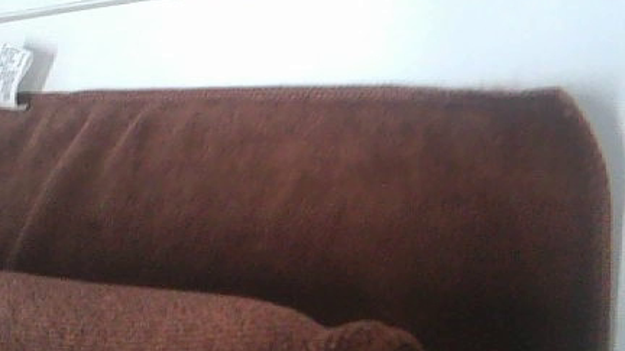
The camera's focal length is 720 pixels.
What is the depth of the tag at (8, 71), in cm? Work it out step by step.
Real span ~ 2.9 cm
Edges: (3, 109), (12, 44)
Span in the image = sqrt((12 - 3)**2 + (109 - 44)**2) = 66 px
Distance from the camera = focal length * real span / span in the image = 720 * 2.9 / 66 = 31.6 cm
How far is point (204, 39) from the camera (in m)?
0.279
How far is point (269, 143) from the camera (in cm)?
25.3
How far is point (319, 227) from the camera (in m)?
0.237
